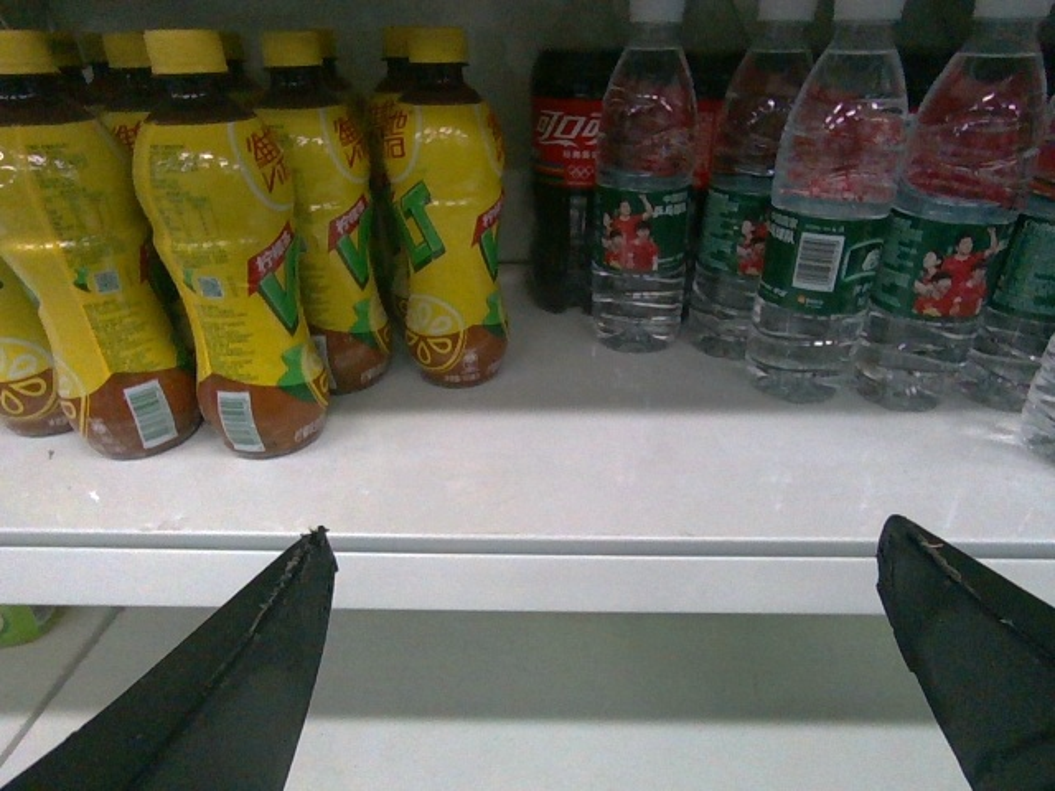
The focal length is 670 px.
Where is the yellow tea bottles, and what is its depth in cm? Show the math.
Location: (233, 249)
Edges: (164, 259), (294, 220)
Apparent size = sqrt((294 - 164)^2 + (259 - 220)^2) = 136 px
Physical size ≈ 5.9 cm
Depth = focal length * physical size / apparent size = 670 * 5.9 / 136 = 29.1 cm
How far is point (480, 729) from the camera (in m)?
0.50
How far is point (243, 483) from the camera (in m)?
0.34
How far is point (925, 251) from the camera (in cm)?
35.3
